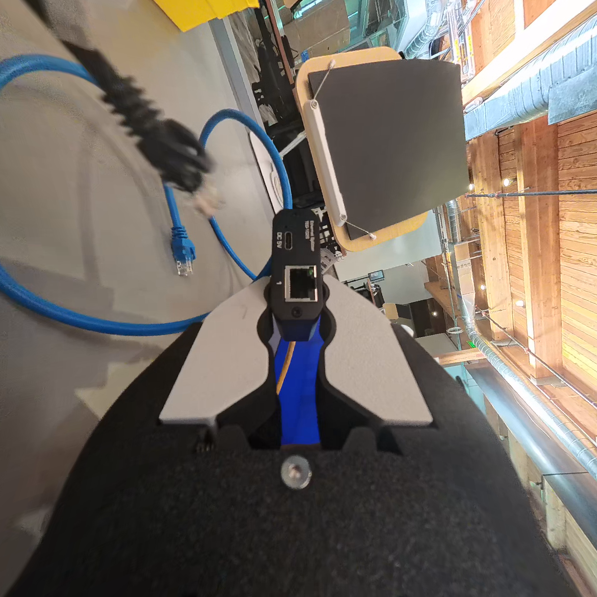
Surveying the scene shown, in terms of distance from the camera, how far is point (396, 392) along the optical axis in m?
0.069

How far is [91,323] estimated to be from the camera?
114 millimetres

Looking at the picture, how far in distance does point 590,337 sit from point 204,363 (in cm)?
518.8

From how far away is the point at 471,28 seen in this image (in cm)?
383.9

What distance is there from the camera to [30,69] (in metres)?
0.131

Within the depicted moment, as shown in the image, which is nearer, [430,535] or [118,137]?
[430,535]

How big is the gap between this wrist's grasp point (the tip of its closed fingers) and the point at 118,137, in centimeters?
17.3

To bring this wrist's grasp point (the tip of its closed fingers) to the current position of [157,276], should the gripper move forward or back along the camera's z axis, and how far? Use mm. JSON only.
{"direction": "forward", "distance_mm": 40}

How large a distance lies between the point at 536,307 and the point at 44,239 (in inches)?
208.59

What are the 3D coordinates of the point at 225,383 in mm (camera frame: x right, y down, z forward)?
(-21, 24, 71)

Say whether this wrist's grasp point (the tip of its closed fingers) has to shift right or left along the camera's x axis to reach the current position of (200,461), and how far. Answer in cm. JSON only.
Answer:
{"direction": "left", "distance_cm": 1.9}

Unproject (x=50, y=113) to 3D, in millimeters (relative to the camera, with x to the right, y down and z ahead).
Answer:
(-139, -103, 140)

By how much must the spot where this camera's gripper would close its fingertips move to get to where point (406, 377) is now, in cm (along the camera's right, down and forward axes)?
(3.2, 3.3, -7.0)

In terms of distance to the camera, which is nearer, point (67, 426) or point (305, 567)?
point (305, 567)

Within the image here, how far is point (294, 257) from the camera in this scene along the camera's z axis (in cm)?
10.8

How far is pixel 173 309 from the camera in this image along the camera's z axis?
19.0cm

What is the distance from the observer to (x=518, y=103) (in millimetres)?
2396

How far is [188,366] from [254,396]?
0.023 meters

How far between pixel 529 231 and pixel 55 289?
486.7cm

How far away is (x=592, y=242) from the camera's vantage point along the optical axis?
3015mm

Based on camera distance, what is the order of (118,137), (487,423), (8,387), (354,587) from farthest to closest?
(118,137)
(8,387)
(487,423)
(354,587)

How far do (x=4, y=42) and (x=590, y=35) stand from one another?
10.076ft

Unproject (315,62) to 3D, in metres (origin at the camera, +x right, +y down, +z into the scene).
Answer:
(0.028, -0.400, 0.424)

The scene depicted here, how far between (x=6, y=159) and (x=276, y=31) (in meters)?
2.554

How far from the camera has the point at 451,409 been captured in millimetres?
65

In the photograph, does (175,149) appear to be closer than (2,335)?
Yes

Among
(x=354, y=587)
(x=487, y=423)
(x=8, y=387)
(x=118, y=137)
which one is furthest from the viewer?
(x=118, y=137)
